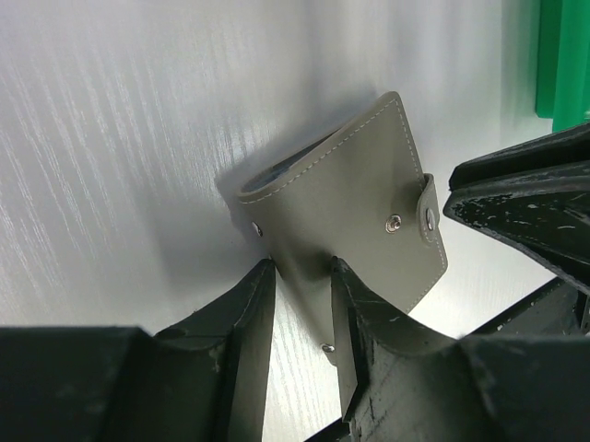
<question>How far from the camera would you say the point at (464,301) is?
1: 0.997m
2: 0.496m
3: 0.246m
4: 0.122m</question>
<answer>3</answer>
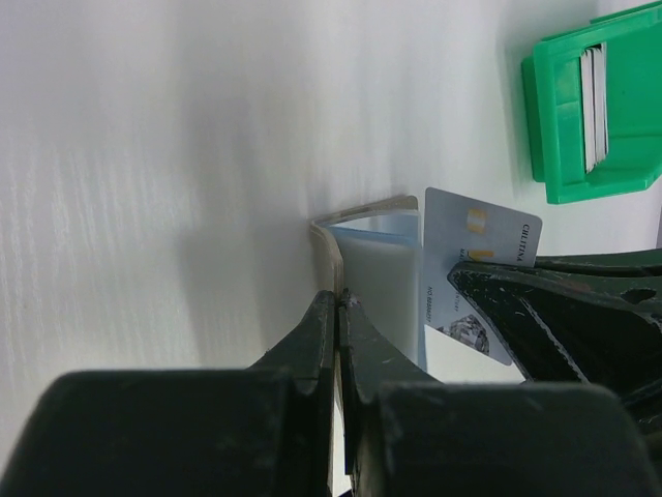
<question>How far from the camera would you say the point at (30,339) is?
1: 1.087m
2: 0.555m
3: 0.145m
4: 0.284m</question>
<answer>3</answer>
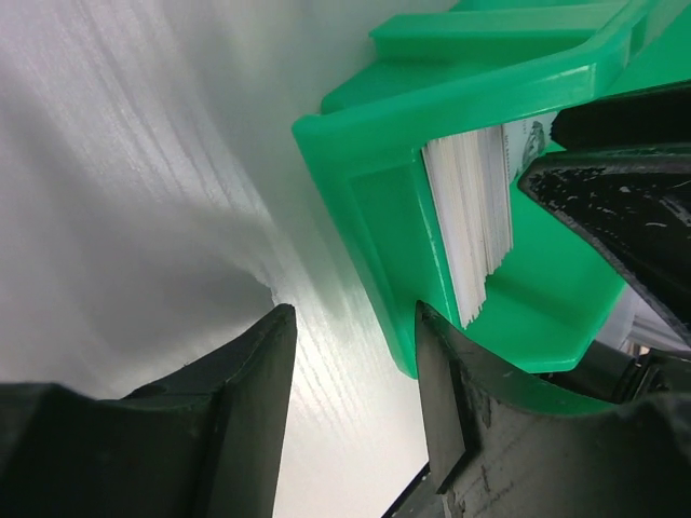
<question>How far from the camera would you say the point at (283,287) is?
1: 0.093m
2: 0.249m
3: 0.152m</question>
<answer>3</answer>
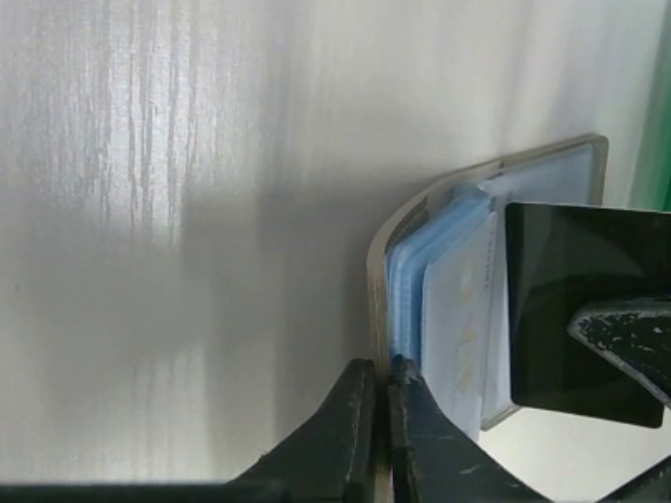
<question>How far from the camera would you say the point at (105,182) is?
1: 0.128m
2: 0.189m</question>
<answer>1</answer>
